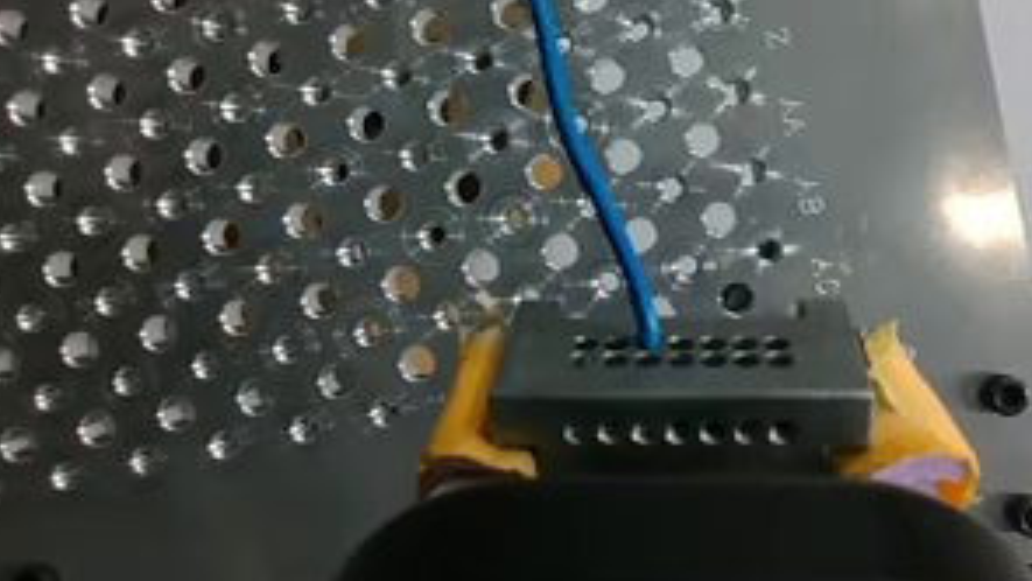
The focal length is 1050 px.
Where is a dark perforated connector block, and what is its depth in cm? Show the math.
Position in the image: (736, 400)
Edges: (494, 390), (868, 386)
Size in pixels = √((868 − 494)² + (390 − 386)²) = 374 px
Real size ≈ 3.9 cm
Depth = focal length × real size / size in pixels = 1050 × 3.9 / 374 = 10.9 cm
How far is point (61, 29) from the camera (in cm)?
25.7
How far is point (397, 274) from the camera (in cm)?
25.8
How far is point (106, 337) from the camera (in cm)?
25.8
